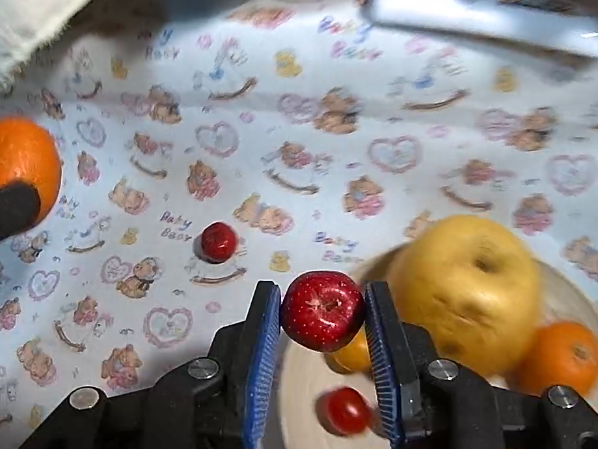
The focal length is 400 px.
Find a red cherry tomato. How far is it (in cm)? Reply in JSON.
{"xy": [345, 410], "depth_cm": 17.6}
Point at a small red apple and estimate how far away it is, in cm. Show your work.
Position in the image: (323, 307)
Edge pixels: (322, 271), (322, 351)
Apparent size = 351 - 271 = 80 px
Real size ≈ 2.4 cm
Distance = focal length * real size / apparent size = 400 * 2.4 / 80 = 12.0 cm
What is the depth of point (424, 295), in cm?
16.8
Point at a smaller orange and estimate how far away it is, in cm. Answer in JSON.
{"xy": [13, 148], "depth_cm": 12.1}
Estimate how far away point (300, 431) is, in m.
0.17
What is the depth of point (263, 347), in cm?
9.1
